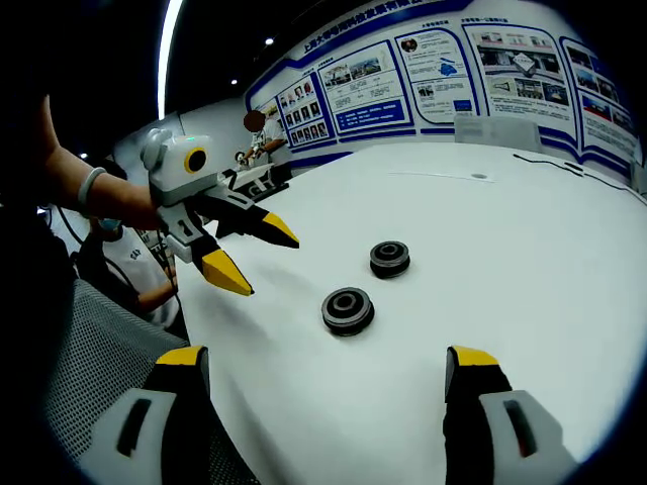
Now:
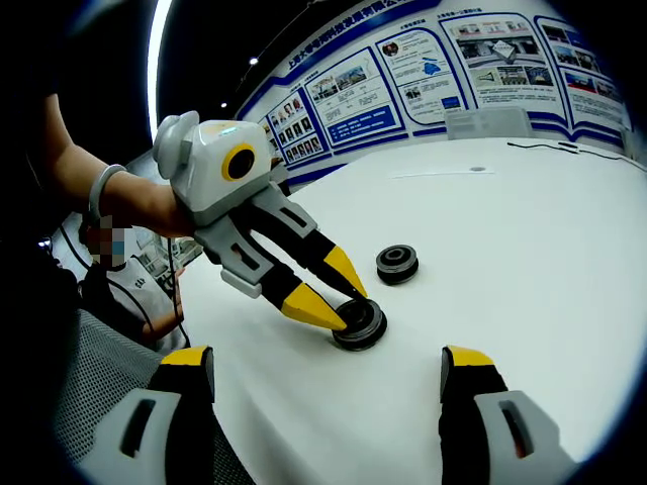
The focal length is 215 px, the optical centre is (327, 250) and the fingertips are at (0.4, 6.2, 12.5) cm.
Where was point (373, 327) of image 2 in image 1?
[361, 314]
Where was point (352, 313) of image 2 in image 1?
[342, 301]
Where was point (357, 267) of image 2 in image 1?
[351, 257]
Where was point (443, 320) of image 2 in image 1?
[434, 314]
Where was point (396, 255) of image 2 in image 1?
[390, 250]
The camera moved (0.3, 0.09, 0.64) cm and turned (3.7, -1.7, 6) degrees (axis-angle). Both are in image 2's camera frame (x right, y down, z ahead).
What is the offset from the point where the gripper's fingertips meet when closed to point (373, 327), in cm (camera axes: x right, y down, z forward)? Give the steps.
In image 1: (361, 314)
Lens distortion: small
With the camera's turn undone = (361, 314) rotated by (-3.7, 1.7, -6) degrees = (376, 325)
Shift in x = 376 - 373 = 3 px, too small to triangulate
Depth: about 14.4 cm
Right of the camera: about 3.3 cm
Down from the camera: about 5.5 cm
Offset = (right, down, depth) - fingertips = (3.3, 5.5, 14.4) - (0.4, 6.2, 12.5) = (2.9, -0.7, 1.9) cm
Would closing now pinch that exact spot? no
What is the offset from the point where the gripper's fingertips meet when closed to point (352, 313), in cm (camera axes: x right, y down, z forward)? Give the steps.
In image 1: (342, 301)
Lens distortion: small
With the camera's turn undone = (342, 301) rotated by (-3.7, 1.7, -6) degrees = (355, 314)
Shift in x = 355 - 352 = 3 px, too small to triangulate
Depth: about 15.9 cm
Right of the camera: about 1.9 cm
Down from the camera: about 4.9 cm
Offset = (right, down, depth) - fingertips = (1.9, 4.9, 15.9) - (0.4, 6.2, 12.5) = (1.5, -1.3, 3.4) cm
Would closing now pinch that exact spot? no
